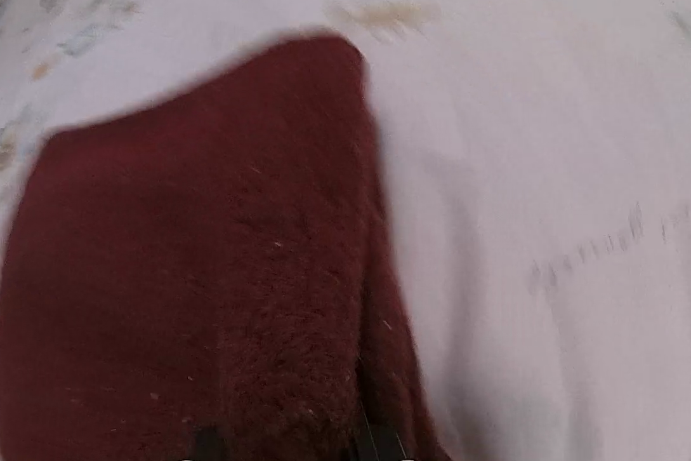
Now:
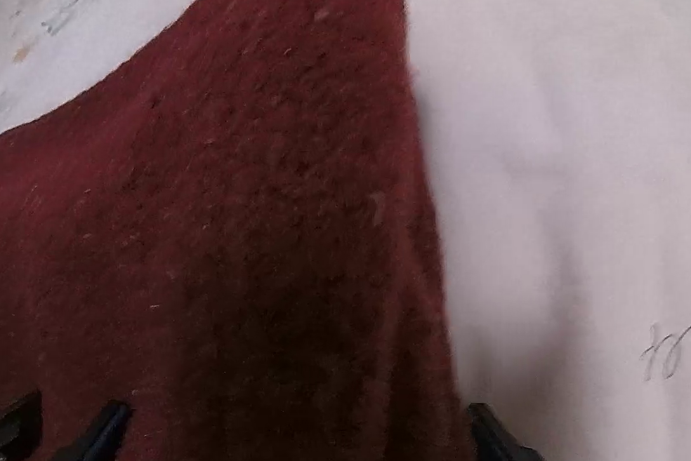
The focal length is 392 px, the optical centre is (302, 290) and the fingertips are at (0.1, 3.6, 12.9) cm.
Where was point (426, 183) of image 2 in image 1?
[380, 185]
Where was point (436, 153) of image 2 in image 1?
[387, 165]
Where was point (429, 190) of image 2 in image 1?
[381, 189]
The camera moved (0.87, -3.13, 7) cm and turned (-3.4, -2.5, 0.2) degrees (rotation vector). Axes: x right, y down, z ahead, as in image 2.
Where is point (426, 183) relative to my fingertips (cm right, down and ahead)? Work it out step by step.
Match in image 1: (380, 185)
Lens distortion: too large to triangulate
Estimated depth ≈ 11.2 cm
Right of the camera ≈ 3.8 cm
Down from the camera ≈ -3.3 cm
From the fingertips = (right, down, depth) - fingertips = (3.8, -3.3, 11.2) - (0.1, 3.6, 12.9) = (3.7, -6.9, -1.7) cm
Between the fingers? no
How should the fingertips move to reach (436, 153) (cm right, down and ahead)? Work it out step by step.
Match in image 1: (387, 165)
Lens distortion: too large to triangulate
Estimated depth ≈ 12.0 cm
Right of the camera ≈ 4.5 cm
Down from the camera ≈ -4.6 cm
From the fingertips = (right, down, depth) - fingertips = (4.5, -4.6, 12.0) - (0.1, 3.6, 12.9) = (4.4, -8.2, -0.9) cm
Between the fingers? no
